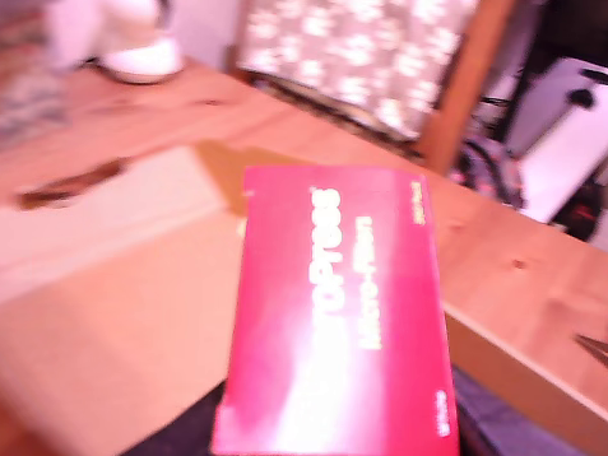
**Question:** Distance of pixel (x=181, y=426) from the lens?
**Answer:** Somewhere near 9.3 centimeters.

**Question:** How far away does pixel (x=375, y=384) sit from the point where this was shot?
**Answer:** 9.1 centimeters.

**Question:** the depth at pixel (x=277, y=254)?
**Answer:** About 10.5 centimeters.

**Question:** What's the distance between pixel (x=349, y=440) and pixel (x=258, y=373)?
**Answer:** That's roughly 1.7 centimeters.

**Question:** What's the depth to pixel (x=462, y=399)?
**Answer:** Close to 9.9 centimeters.

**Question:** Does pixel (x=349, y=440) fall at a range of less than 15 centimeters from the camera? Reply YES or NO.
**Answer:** YES.

